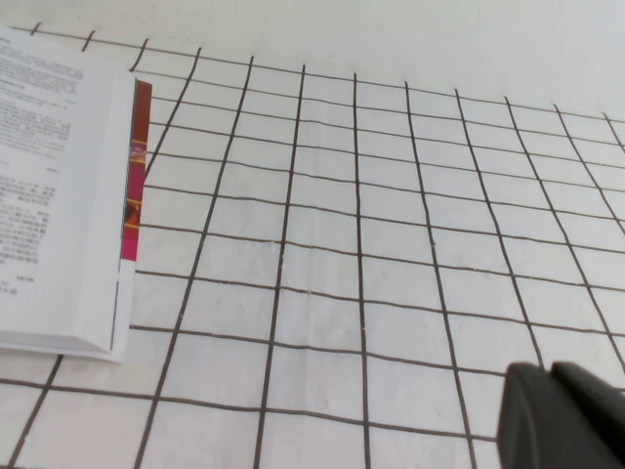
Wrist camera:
the surface at x=133, y=116 → the surface at x=189, y=106 length (metres):
0.063
more distant: the surface at x=502, y=108 or the surface at x=133, y=116:
surface at x=502, y=108
estimated depth of the surface at x=442, y=51 (metres):
0.568
dist the surface at x=502, y=108 to the surface at x=64, y=421 (metres):
0.476
depth of the surface at x=64, y=421 (metres):
0.263
estimated depth of the surface at x=80, y=106 (metres):
0.438
the surface at x=188, y=22 camera distance (metres):
0.566
